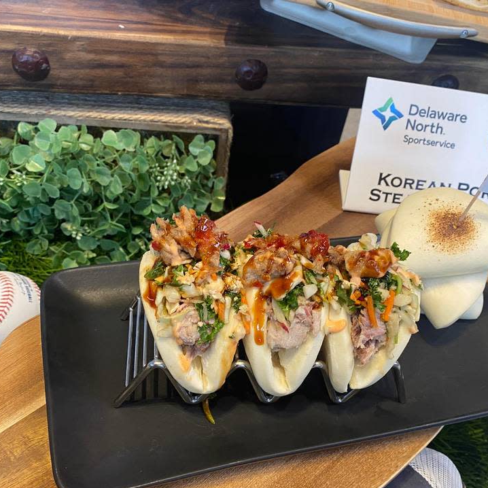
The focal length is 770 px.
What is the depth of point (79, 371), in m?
0.53
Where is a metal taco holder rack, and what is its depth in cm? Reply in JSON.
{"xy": [153, 363], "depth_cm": 50.1}
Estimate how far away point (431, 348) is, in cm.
59.2
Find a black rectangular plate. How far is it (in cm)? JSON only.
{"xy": [242, 421], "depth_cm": 52.6}
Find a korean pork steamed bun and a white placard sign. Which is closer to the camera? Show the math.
Korean pork steamed bun: pixel (450, 249), depth ≈ 57.3 cm
White placard sign: pixel (440, 143), depth ≈ 69.7 cm
Compare the depths: 57.3 < 69.7
Answer: korean pork steamed bun
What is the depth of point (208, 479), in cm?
50.5
